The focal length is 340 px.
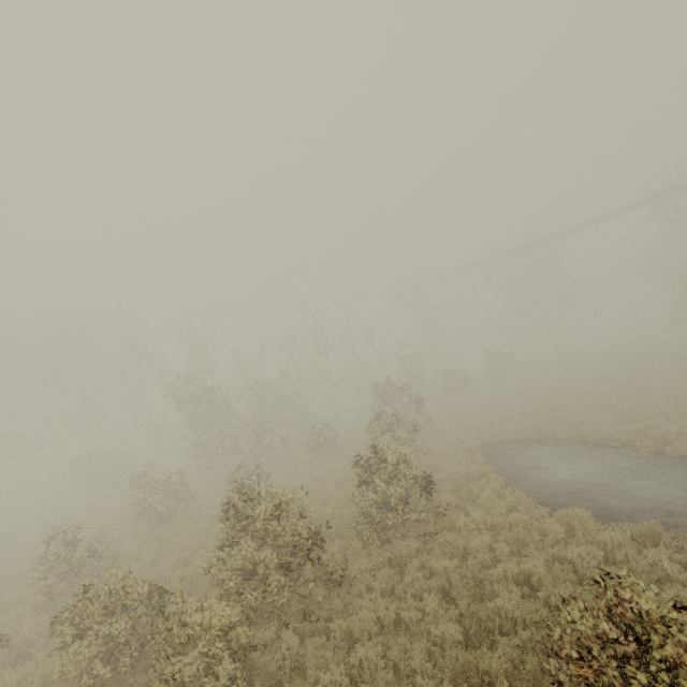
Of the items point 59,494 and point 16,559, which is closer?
point 16,559

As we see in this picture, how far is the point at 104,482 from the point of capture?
827 inches

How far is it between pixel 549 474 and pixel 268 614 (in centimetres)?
1079

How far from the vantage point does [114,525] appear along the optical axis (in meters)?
15.1

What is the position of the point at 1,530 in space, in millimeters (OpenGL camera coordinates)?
(-16500, -9040, -16578)

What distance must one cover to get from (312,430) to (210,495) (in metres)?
6.07

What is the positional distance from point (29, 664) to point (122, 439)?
29.4 metres

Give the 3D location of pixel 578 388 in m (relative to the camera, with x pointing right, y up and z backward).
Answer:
(15.79, -3.00, -23.12)

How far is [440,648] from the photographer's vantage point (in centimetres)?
652

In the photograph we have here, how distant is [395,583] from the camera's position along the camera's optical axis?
8219 millimetres

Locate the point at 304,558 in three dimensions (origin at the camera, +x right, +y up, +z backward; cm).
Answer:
(-90, -496, -791)

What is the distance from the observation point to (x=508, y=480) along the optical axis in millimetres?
13117

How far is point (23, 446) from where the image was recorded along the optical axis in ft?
90.8

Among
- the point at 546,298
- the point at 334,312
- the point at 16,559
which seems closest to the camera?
the point at 16,559

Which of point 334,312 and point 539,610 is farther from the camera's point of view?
point 334,312

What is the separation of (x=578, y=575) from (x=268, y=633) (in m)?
7.03

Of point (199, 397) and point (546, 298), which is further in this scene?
point (546, 298)

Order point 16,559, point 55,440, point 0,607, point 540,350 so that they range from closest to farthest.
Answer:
point 0,607 → point 16,559 → point 55,440 → point 540,350

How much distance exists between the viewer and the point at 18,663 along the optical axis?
26.4ft

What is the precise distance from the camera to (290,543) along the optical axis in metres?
8.73

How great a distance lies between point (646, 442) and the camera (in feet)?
43.6

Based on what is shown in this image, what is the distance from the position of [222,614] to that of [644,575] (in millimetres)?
8397
